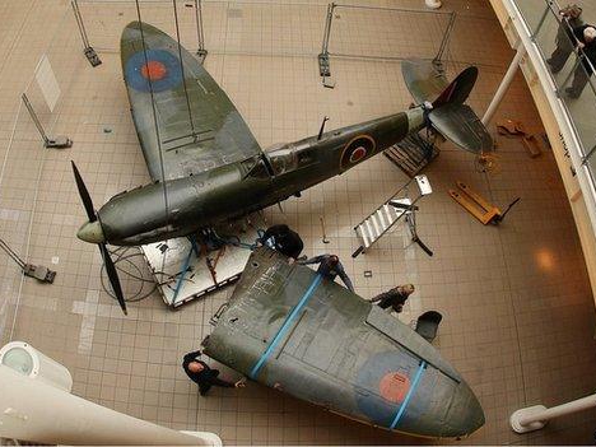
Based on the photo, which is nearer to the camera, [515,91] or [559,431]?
[559,431]

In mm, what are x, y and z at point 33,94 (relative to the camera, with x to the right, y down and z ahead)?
(-5198, -2530, 10899)

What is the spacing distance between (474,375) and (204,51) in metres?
8.65

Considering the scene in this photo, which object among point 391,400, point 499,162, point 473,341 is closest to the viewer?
point 391,400

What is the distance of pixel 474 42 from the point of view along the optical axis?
1332 centimetres

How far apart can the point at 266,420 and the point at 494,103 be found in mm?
7290

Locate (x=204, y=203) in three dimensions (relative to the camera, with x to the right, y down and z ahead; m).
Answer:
(-1.42, -0.31, 8.44)

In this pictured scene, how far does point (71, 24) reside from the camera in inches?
503

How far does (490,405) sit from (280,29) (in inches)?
363

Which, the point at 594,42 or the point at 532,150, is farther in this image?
the point at 532,150

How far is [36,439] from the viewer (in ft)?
11.7

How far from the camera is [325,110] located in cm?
1182

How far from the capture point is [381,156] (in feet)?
37.4

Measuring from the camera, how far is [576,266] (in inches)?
405

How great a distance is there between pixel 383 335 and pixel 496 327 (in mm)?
2620

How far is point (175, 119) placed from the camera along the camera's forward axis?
9.85 metres

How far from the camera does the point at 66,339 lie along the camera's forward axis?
9026 mm

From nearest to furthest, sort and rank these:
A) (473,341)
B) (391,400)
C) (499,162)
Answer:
(391,400)
(473,341)
(499,162)

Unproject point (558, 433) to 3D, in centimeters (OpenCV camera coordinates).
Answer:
(408, 329, 883)

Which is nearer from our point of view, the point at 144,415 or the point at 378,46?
the point at 144,415

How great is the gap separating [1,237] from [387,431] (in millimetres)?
7114

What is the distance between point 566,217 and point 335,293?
17.3 feet

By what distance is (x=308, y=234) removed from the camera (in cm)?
1026
